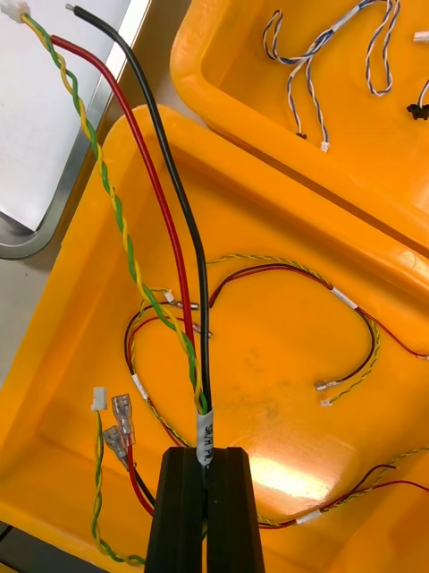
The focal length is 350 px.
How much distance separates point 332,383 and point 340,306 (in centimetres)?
6.3

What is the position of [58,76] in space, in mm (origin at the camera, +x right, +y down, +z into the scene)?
(-100, -141, 234)

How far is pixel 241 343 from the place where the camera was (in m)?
0.28

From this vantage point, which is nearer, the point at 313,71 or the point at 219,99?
the point at 219,99

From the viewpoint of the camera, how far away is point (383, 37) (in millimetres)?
217

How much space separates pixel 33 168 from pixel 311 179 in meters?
0.19

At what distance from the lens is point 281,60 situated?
0.718 ft

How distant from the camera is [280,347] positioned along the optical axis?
0.28 meters

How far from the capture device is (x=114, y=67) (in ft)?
0.69

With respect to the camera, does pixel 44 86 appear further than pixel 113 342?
No

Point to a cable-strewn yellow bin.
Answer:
(296,224)

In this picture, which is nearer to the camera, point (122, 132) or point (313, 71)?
point (122, 132)

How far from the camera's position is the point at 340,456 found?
29.9cm

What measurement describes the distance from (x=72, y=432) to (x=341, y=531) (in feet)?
0.86

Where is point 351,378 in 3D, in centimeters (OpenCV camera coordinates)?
(11.5, 7.3, 28.0)

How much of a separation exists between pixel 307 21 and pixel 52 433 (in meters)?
0.37

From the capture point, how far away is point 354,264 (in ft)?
0.84

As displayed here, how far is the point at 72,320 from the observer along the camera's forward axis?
245mm
